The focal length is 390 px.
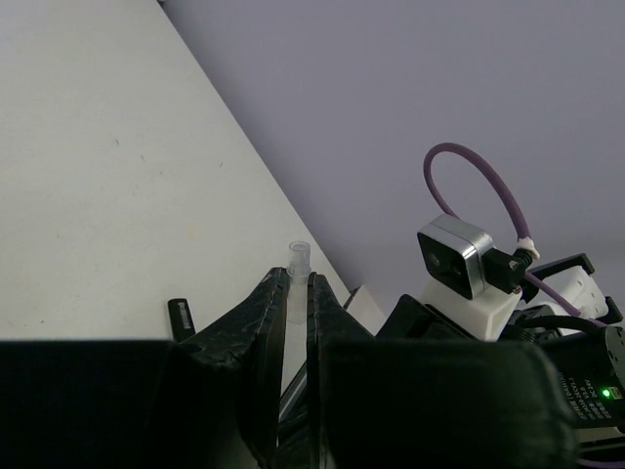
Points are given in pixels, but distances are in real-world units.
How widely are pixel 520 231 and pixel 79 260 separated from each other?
39.7 centimetres

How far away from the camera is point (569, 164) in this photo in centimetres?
59.0

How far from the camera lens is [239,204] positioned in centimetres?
63.2

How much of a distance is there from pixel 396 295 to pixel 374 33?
485 millimetres

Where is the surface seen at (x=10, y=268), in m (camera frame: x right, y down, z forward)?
(-0.269, 0.027, 0.337)

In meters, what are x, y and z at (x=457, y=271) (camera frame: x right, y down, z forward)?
(0.085, 0.019, 0.223)

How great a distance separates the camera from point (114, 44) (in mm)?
581

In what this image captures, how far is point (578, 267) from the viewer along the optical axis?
18.87 inches

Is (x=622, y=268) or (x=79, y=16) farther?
(x=622, y=268)

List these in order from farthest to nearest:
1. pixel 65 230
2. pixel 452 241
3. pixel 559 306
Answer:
pixel 65 230, pixel 559 306, pixel 452 241

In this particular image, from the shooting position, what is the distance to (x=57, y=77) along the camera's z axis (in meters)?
0.47

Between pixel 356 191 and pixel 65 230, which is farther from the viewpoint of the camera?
pixel 356 191

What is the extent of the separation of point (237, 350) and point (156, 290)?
15.95 inches

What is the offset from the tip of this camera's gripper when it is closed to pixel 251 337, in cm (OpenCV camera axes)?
(-0.7, 0.5, -6.7)

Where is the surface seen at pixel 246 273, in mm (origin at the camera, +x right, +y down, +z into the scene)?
(-98, 52, 569)

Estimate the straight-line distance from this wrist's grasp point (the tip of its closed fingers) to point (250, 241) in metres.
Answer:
0.47

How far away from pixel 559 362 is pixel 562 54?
507 mm

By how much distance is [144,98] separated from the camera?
1.890 feet

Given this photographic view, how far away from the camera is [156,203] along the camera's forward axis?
0.50 metres

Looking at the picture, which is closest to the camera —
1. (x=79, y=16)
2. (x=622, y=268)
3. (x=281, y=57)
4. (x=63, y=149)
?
(x=63, y=149)

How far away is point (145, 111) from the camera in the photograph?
56.3 cm

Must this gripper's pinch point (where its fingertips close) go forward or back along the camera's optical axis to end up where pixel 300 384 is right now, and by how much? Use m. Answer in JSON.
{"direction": "back", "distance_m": 0.103}

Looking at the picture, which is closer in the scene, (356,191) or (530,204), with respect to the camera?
(530,204)

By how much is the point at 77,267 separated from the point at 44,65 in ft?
0.89

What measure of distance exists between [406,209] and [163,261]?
442 millimetres

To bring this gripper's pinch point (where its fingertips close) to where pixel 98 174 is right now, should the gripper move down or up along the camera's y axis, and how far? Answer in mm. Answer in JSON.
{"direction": "up", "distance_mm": 92}

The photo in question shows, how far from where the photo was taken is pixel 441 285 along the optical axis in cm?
24.3
